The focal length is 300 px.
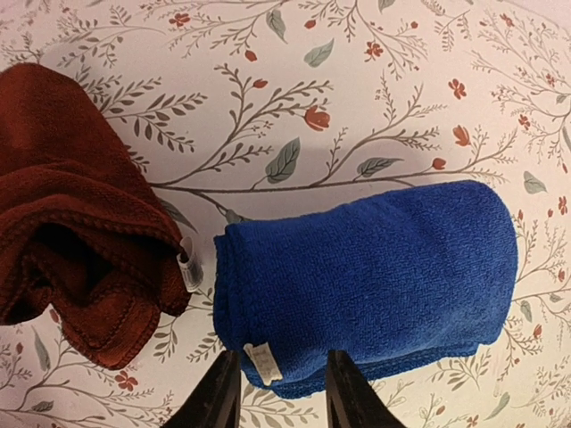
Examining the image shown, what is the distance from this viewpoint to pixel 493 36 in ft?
0.672

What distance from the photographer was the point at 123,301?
0.146 meters

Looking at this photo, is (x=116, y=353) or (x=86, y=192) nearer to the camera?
(x=86, y=192)

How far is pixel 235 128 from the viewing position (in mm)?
175

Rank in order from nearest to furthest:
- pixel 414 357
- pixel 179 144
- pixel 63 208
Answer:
pixel 63 208 < pixel 414 357 < pixel 179 144

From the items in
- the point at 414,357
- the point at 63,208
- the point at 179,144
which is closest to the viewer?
the point at 63,208

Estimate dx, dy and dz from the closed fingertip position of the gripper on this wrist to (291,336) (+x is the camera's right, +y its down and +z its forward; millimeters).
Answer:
(3, -6, 10)

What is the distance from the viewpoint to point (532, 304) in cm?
17.3

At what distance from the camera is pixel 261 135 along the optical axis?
17.6 cm

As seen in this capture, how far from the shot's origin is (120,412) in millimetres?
147

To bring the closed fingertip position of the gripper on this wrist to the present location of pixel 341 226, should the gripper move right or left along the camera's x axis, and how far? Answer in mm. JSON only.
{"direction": "right", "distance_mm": 23}

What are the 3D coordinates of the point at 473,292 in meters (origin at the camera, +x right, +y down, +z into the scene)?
(0.083, 0.036, 0.112)

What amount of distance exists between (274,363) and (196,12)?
0.745 ft

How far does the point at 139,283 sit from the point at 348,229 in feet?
0.319

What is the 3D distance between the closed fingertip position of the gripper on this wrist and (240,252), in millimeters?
45

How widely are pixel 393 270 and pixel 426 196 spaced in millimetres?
42

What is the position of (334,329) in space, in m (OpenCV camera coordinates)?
(0.019, 0.044, 0.105)

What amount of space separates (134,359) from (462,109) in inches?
10.95

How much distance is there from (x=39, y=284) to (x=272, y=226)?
0.414ft

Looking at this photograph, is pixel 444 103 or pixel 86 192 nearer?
pixel 86 192

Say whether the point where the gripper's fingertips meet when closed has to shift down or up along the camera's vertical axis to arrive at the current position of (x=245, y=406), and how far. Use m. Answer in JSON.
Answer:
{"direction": "down", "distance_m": 0.064}

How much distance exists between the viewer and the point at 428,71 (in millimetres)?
191

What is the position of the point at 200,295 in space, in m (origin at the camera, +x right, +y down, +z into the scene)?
(-0.046, 0.048, 0.161)

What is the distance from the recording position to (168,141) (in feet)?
0.564

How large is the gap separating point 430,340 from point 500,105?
0.196 m

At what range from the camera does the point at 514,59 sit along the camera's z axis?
0.203 meters
